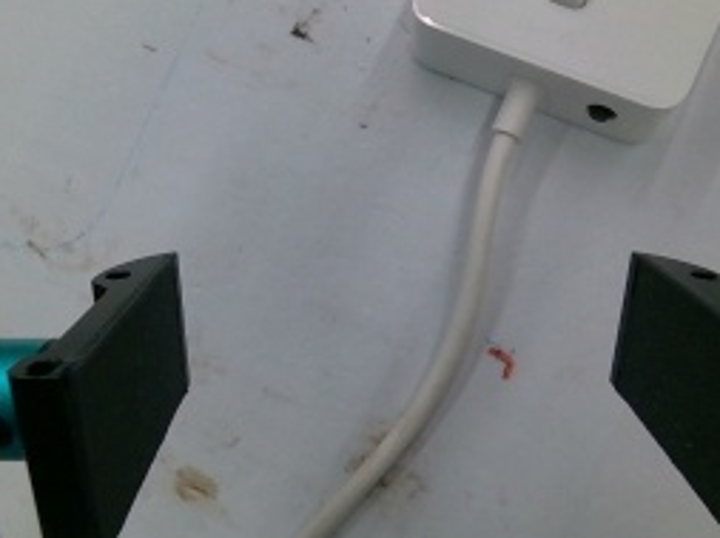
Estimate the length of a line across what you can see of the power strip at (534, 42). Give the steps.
Real span ≈ 8.6 cm
Edge pixels: (416, 42), (710, 42)
Span in the image = 710 − 416 = 294 px
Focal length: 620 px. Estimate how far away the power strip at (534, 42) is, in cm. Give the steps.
Distance from the camera = focal length × real span / span in the image = 620 × 8.6 / 294 = 18.1 cm
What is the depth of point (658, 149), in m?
0.203
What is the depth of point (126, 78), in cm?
23.3
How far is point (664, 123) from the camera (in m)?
0.204
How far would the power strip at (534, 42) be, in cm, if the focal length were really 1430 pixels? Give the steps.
Distance from the camera = focal length × real span / span in the image = 1430 × 8.6 / 294 = 41.8 cm
